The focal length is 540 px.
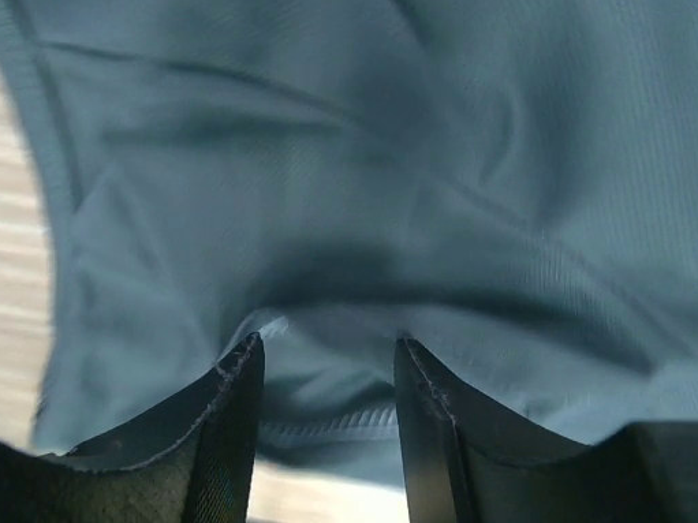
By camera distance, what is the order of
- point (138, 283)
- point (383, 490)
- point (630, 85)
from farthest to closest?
1. point (383, 490)
2. point (138, 283)
3. point (630, 85)

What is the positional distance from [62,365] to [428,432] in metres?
0.171

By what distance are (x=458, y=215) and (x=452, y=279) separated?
0.069ft

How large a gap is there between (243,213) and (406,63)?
0.211 ft

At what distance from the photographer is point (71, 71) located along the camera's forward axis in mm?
150

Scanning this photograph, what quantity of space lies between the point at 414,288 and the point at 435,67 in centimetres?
6.6

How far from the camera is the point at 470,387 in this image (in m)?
0.108

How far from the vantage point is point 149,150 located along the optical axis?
0.159 meters

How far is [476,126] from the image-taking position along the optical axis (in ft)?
0.473

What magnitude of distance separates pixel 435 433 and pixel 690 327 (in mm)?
122

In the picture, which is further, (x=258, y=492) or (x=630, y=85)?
(x=258, y=492)

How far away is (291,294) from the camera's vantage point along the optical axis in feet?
0.581

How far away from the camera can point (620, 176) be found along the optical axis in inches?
5.73

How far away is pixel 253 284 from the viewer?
0.581 ft

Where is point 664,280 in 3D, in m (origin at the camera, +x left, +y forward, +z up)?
(-0.093, 0.158, -0.006)

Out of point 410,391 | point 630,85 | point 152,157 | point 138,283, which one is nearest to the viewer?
point 410,391

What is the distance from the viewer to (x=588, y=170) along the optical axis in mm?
146

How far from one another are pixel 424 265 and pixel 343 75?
6.0 centimetres

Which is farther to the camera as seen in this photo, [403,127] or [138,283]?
[138,283]

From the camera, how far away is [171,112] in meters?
0.152

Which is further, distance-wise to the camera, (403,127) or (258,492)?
(258,492)

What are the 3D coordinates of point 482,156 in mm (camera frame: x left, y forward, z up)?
(-37, 148, 29)

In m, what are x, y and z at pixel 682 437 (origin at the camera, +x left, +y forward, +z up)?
(-0.022, 0.034, -0.012)
